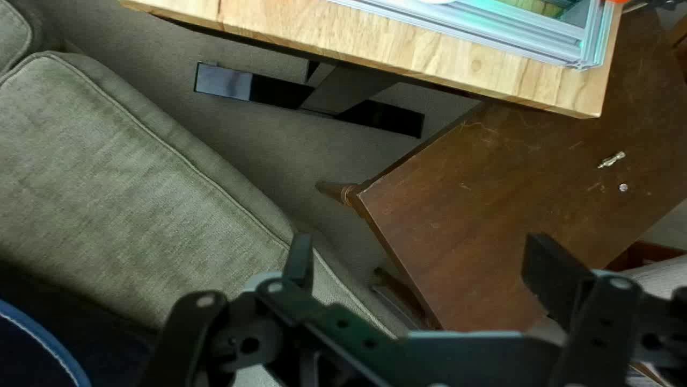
Query: how far the point at <361, 150> from the sofa seat at <134, 172>
No need to be exact.
Result: 0.71 metres
Query: the depth at the sofa seat at <134, 172>? No need to be exact.
Result: 0.67 metres
Query: Work out how far the point at <361, 150> is from the camera's viewpoint. No need to be exact.
Result: 1.24 metres
Query: is the point at <124, 235> nearer to camera compared to the point at <188, 14>
Write 1 for yes and 0 for no.
Result: 0
Query: Find the distance between the point at <471, 203> and the camera. No need to be exact.
Result: 0.67 metres
Query: Compute the norm of the vector from the point at <62, 19> to the point at <471, 203>. No need to be exact.
Result: 1.12 metres
Query: Can you tell me whether the point at <255, 120> or the point at <635, 128> is closer to the camera?
Result: The point at <635, 128>
